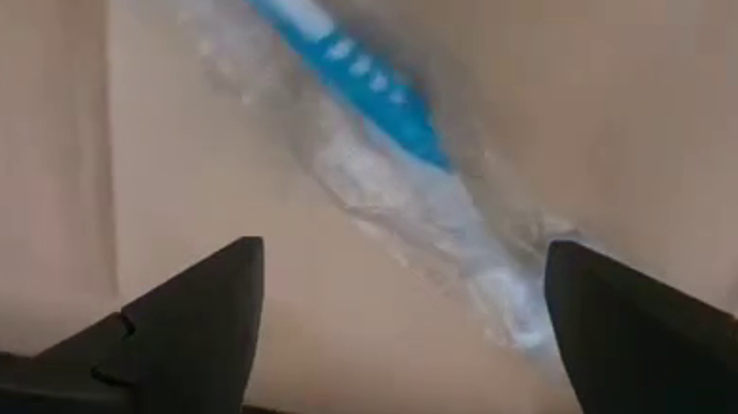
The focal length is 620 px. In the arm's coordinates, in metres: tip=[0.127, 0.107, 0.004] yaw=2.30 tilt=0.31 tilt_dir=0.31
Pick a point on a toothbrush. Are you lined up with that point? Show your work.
Toothbrush: pixel (404, 108)
Going straight down, the gripper lands at: (423, 198)
Offset right in the picture ≈ -0.006 m
Offset up in the picture ≈ 0.022 m
Picture right, in the arm's axes = (cos(yaw), sin(yaw)) = (cos(2.30), sin(2.30)) = (-0.666, 0.746)
Picture up, in the arm's axes = (-sin(yaw), cos(yaw)) = (-0.746, -0.666)
Move = offset right · picture right + offset up · picture up = -0.006 · (-0.666, 0.746) + 0.022 · (-0.746, -0.666) = (-0.012, -0.019) m
Goal = tip + move = (0.127, 0.107) + (-0.012, -0.019) = (0.115, 0.088) m
Distance to move = √((-0.012)² + (-0.019)²) = 0.022 m
Lined up (within 0.02 m)? 0.022 ≥ 0.02, so no
